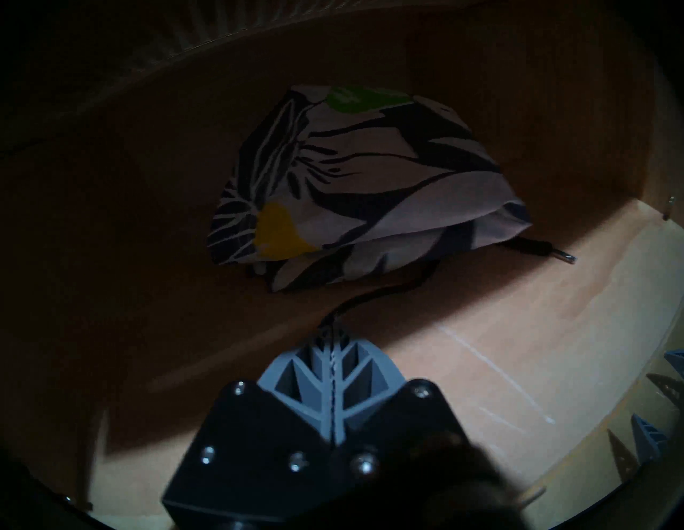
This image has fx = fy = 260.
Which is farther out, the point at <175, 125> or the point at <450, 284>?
The point at <175, 125>.

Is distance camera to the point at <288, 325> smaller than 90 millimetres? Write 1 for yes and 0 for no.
0

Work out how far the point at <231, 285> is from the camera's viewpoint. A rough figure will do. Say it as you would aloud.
One hundred sixty-seven millimetres.

